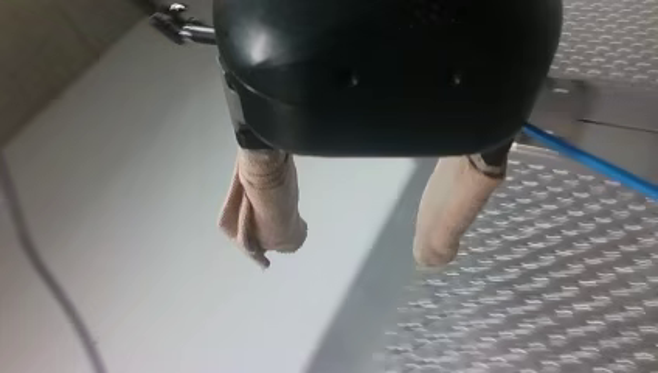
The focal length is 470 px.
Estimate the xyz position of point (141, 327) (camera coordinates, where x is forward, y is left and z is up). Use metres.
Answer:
(0.429, 0.175, -0.114)

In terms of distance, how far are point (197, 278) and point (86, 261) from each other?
0.486ft

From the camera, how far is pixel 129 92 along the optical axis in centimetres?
71.8

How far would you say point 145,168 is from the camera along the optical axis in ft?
1.917

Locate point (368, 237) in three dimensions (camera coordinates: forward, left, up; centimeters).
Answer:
(42.4, -3.1, -3.2)

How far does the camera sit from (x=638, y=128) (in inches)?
15.67

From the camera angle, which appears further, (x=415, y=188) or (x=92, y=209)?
(x=92, y=209)

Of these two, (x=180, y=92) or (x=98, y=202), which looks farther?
(x=180, y=92)

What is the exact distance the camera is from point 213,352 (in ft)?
1.286

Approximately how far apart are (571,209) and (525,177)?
0.048m

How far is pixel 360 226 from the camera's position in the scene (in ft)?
1.426

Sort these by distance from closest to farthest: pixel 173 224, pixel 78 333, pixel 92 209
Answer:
1. pixel 78 333
2. pixel 173 224
3. pixel 92 209

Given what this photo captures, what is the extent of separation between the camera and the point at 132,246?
500 millimetres

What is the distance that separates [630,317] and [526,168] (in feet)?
0.497

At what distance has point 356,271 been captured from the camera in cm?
40.4

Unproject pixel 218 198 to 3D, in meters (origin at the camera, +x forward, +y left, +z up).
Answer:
(0.511, 0.126, 0.003)

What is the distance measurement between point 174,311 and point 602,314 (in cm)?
34.7

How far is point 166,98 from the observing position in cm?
67.7

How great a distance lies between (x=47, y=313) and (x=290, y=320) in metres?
0.265

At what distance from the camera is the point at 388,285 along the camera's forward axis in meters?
0.386

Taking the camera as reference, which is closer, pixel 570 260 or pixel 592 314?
pixel 592 314

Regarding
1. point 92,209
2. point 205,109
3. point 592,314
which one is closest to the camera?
point 592,314

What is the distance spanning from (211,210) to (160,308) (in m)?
0.114
